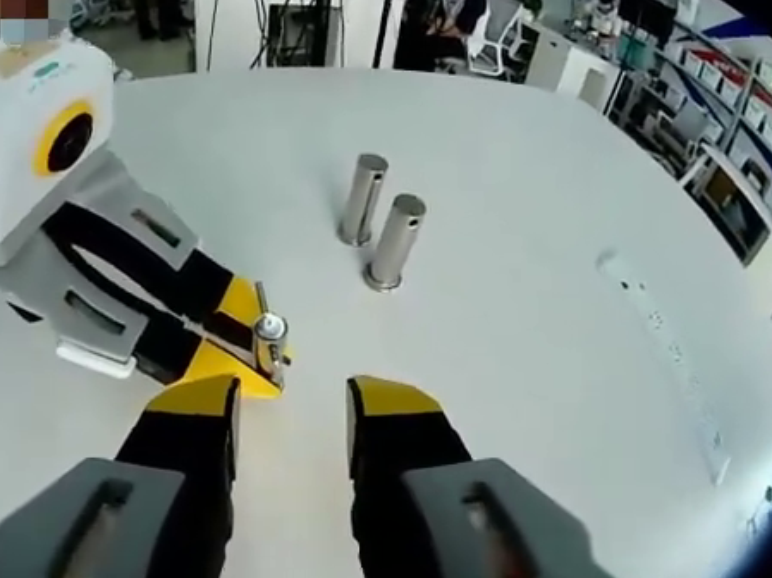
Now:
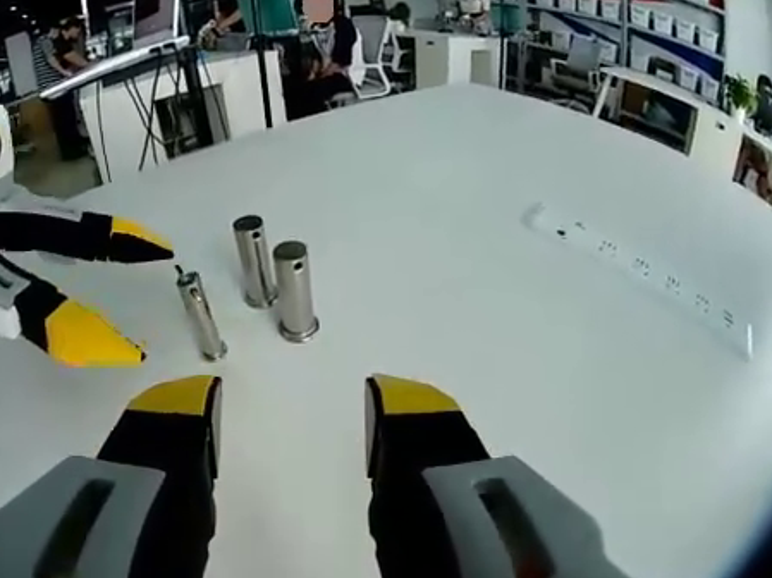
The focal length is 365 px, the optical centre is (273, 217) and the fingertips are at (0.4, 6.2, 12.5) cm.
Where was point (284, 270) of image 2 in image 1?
[395, 221]
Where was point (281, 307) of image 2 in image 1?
[375, 253]
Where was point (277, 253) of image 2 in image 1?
[396, 203]
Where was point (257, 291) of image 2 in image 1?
[353, 228]
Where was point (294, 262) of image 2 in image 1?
[411, 218]
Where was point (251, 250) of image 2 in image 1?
[366, 189]
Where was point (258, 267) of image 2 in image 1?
[365, 206]
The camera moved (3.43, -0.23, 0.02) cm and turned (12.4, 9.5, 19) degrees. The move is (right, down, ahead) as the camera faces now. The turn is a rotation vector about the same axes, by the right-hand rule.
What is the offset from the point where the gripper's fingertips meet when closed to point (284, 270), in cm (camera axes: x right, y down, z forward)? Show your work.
In image 1: (395, 221)
Lens distortion: too large to triangulate
Depth ≈ 20.1 cm
Right of the camera = (x - centre x) * depth / focal length = (284 - 273) * 20.1 / 365 = 0.6 cm
Down from the camera = (y - centre y) * depth / focal length = (270 - 217) * 20.1 / 365 = 2.9 cm
Offset = (right, down, depth) - fingertips = (0.6, 2.9, 20.1) - (0.4, 6.2, 12.5) = (0.2, -3.3, 7.6) cm
Between the fingers? no
